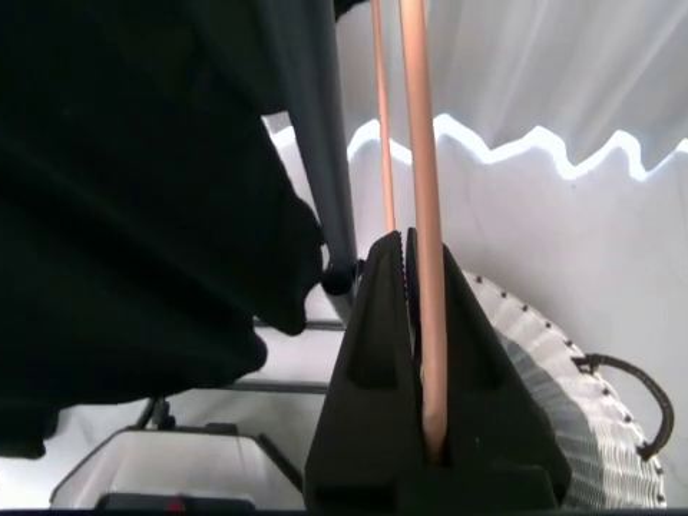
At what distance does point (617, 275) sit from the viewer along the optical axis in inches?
41.81

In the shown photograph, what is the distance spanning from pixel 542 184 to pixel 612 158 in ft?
0.665

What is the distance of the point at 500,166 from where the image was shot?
1.142 m

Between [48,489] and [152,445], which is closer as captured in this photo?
[152,445]

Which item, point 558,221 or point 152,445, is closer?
point 152,445

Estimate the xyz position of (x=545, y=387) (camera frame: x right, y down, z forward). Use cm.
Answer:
(33.7, 21.6, 75.2)

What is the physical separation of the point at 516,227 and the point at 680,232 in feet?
1.331

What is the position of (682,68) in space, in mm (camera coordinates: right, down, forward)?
(666, -373, 863)

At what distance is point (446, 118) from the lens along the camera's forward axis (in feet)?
3.770

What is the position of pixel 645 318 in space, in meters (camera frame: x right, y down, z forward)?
(0.703, 0.142, 1.033)

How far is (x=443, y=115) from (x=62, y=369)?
39.79 inches

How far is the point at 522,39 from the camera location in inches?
33.41

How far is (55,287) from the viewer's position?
0.323 meters

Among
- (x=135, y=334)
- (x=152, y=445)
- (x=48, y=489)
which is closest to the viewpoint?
(x=135, y=334)

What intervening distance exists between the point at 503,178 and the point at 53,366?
3.374ft

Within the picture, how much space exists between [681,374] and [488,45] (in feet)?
2.744

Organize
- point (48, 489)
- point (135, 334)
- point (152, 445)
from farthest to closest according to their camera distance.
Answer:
point (48, 489) → point (152, 445) → point (135, 334)

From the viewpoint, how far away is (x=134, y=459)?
75.1 cm

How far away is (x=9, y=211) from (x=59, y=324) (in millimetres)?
103

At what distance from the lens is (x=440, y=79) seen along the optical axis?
0.996 metres

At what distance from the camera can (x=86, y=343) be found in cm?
37.7

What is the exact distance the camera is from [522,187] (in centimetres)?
112.5

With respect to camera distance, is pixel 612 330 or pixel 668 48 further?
pixel 612 330
